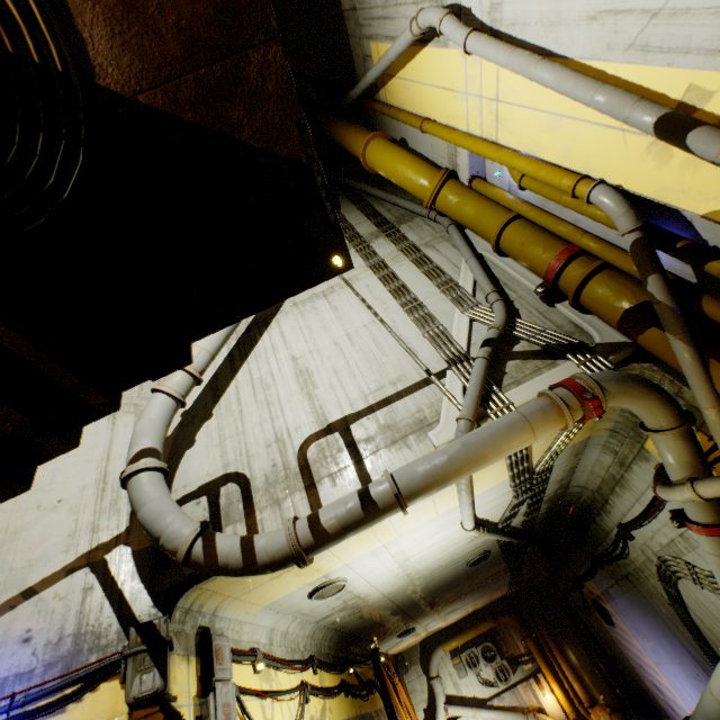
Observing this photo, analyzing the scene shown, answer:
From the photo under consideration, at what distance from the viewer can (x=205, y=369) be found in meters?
6.84

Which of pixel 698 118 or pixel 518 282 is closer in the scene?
pixel 698 118

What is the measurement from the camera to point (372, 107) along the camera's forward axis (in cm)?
1008

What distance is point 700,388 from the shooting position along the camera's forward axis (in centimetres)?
462

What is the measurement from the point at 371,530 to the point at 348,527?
6.53 feet

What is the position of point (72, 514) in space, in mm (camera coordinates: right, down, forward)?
(-4588, 2469, 5746)

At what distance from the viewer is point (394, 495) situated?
4.73 metres

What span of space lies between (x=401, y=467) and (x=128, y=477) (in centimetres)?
402

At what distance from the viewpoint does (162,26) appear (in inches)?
91.7

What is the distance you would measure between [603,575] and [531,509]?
4.39 meters

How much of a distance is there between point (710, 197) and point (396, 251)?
624cm

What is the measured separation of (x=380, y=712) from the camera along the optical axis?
11953 millimetres

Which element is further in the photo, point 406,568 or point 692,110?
point 406,568

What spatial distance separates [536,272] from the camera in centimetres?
691

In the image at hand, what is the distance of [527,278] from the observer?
7.34 meters

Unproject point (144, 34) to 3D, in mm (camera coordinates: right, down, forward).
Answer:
(-1391, -2103, 2324)

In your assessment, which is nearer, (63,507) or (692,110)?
(692,110)

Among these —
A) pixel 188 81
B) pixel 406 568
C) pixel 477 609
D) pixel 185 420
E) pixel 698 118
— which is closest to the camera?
pixel 188 81

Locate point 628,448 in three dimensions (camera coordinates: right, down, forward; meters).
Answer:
(5.29, 1.74, 7.10)

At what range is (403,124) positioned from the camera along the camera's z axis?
9742mm

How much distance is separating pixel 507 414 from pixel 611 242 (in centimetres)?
346

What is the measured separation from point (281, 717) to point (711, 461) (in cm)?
842

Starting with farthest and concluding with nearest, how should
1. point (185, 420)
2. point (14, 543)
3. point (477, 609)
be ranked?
point (477, 609) > point (185, 420) > point (14, 543)
